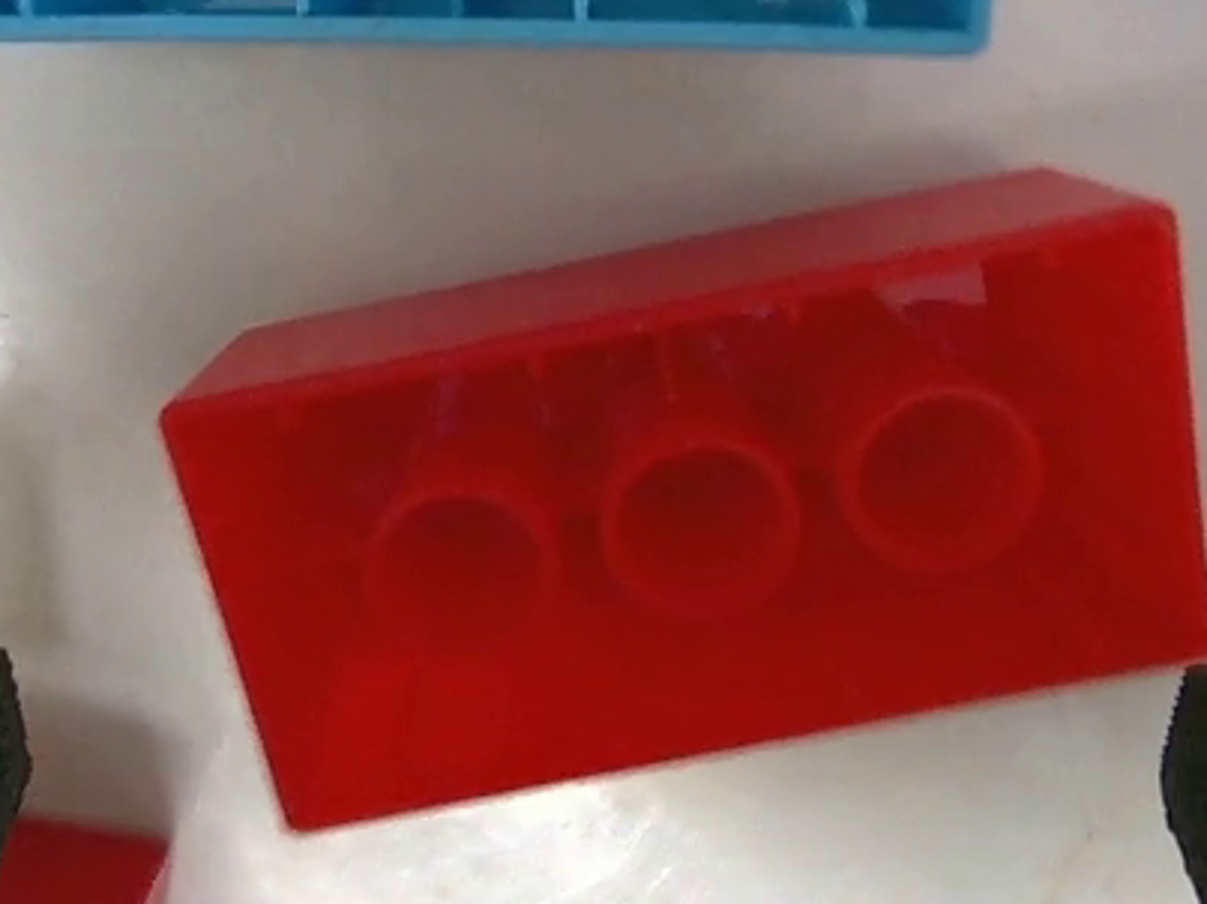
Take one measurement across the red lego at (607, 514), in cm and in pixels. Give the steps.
True size ≈ 6.3 cm
Edges: (214, 591), (1193, 401)
Size in the image = √((1193 - 214)² + (591 - 401)²) = 997 px
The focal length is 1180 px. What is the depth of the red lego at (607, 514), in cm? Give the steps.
Distance from the camera = focal length × true size / size in the image = 1180 × 6.3 / 997 = 7.5 cm
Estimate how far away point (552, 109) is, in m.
0.091
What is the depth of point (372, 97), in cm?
9.1
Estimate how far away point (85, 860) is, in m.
0.103
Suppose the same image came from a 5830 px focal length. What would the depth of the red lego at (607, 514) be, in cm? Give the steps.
Distance from the camera = focal length × true size / size in the image = 5830 × 6.3 / 997 = 36.8 cm
